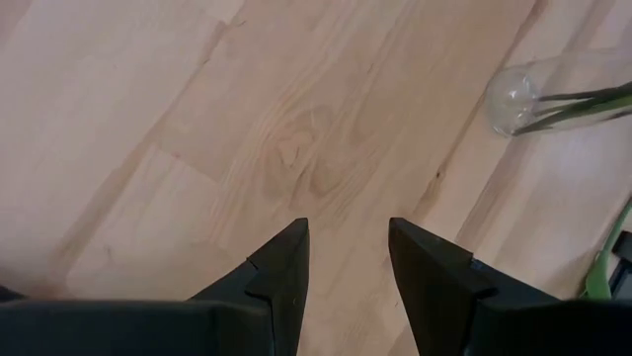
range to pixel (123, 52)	8in
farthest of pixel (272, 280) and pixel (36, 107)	Pixel (36, 107)
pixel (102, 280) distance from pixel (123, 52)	6in
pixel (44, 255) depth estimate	8in
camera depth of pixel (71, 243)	8in
